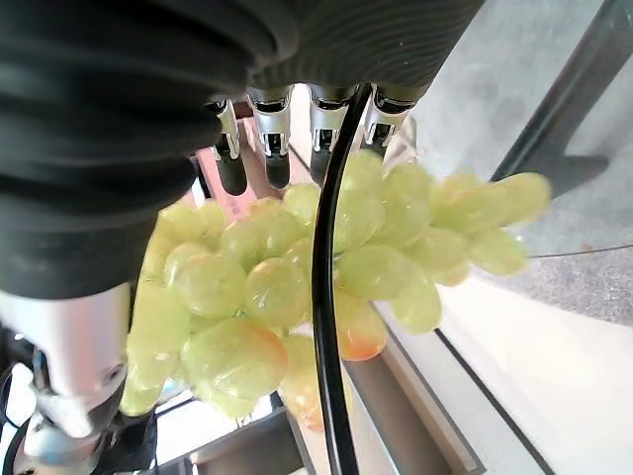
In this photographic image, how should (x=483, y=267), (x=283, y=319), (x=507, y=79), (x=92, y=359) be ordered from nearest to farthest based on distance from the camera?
(x=92, y=359)
(x=283, y=319)
(x=483, y=267)
(x=507, y=79)

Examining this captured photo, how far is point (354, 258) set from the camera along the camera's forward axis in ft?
0.363

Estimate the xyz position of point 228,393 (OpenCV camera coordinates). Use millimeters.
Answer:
(-24, 47, 105)

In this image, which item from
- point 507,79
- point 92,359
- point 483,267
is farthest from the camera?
point 507,79

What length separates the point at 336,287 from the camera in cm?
11.4

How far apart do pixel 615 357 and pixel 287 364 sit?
122.4 centimetres

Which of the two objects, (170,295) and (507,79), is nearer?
(170,295)

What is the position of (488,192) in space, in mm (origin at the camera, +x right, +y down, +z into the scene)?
(69, -23, 117)

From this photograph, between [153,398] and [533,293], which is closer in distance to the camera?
[153,398]

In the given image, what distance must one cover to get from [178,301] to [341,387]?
0.071m

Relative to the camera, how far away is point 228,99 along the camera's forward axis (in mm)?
70

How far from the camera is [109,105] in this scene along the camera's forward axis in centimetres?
4.7

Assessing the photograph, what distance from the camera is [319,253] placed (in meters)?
0.087

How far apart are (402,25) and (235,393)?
0.115 metres

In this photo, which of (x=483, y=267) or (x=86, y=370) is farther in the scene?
(x=483, y=267)

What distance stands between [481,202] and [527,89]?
1.828ft

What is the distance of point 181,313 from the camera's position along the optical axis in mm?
117

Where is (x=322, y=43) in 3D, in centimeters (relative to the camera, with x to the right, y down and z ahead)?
(0.5, -5.2, 7.8)

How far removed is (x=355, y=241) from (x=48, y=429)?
281 mm

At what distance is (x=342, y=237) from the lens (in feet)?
0.355

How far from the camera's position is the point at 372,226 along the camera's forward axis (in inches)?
4.44

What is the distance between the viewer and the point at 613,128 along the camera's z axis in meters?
0.423

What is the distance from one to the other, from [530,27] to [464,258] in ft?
1.913
